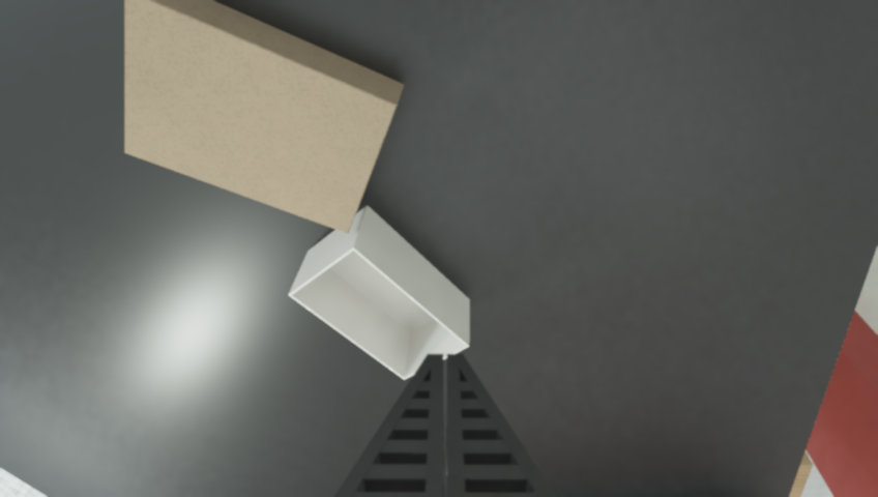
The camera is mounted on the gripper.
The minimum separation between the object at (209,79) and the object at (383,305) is 5 millimeters.
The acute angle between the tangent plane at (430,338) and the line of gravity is 0 degrees.
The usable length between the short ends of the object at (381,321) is 142 millimeters.
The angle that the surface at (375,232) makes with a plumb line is 0 degrees.
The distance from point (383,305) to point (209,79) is 265 millimeters.
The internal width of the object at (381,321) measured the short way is 79 millimeters.
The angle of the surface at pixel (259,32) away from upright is 0 degrees.
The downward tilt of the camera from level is 52 degrees.
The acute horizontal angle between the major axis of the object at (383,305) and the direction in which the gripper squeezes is 50 degrees.
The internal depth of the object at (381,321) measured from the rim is 60 millimeters.
